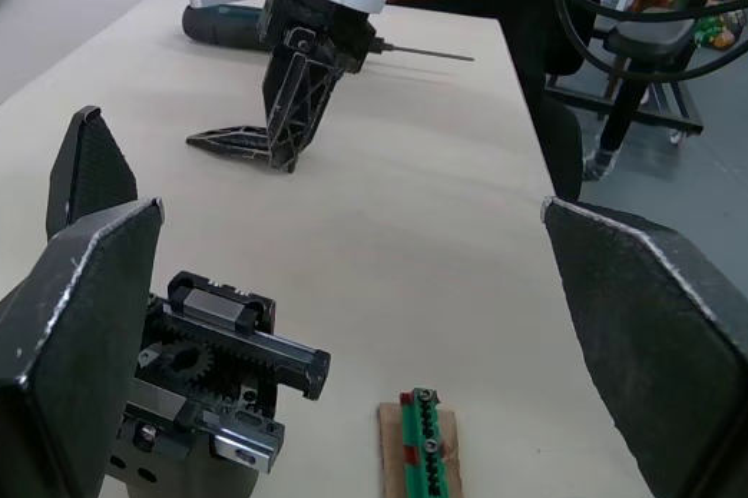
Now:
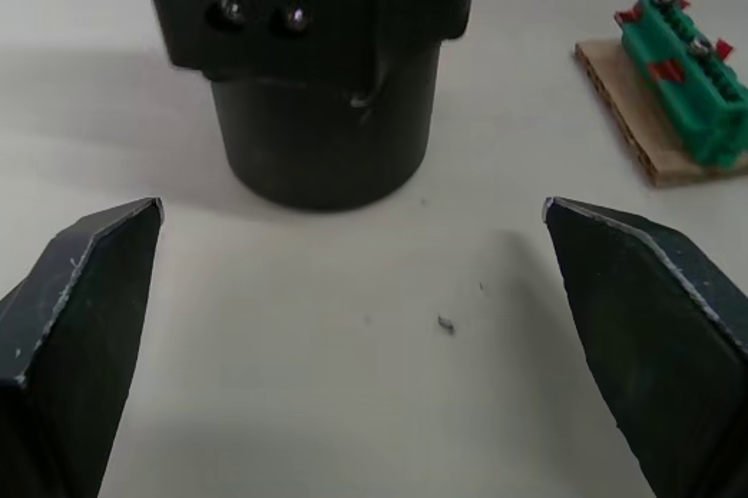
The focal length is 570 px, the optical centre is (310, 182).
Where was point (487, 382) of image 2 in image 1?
out of view
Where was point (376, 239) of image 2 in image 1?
out of view
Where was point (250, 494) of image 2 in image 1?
out of view
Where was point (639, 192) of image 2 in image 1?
out of view
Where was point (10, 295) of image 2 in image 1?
on the gripper
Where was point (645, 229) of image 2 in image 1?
on the gripper
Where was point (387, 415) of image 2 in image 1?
out of view
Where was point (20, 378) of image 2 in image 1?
on the gripper
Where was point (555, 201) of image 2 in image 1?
out of view
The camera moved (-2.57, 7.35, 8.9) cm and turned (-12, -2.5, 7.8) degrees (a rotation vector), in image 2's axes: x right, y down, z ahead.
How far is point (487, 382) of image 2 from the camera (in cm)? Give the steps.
Match in image 1: out of view, so can't triangulate
Depth by eye ≈ 9.3 cm
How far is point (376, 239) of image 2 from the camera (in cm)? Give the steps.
Match in image 1: out of view, so can't triangulate
Depth by eye ≈ 11.5 cm
